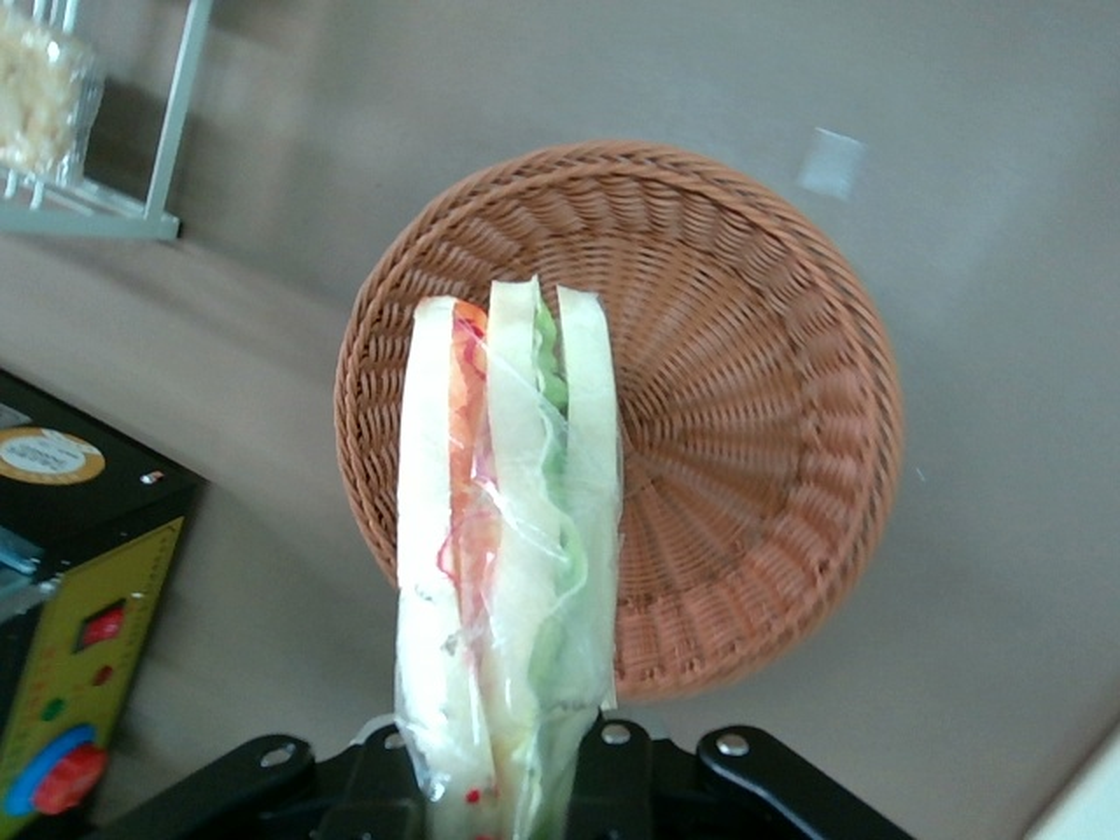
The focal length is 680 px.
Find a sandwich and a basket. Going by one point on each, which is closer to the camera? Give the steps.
Sandwich: at (506, 562), depth ≈ 12.6 cm
Basket: at (735, 403), depth ≈ 37.5 cm
Depths: 12.6 < 37.5
Closer to the camera: sandwich
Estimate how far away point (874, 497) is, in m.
0.333
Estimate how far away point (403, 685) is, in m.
0.118
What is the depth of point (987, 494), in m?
0.378
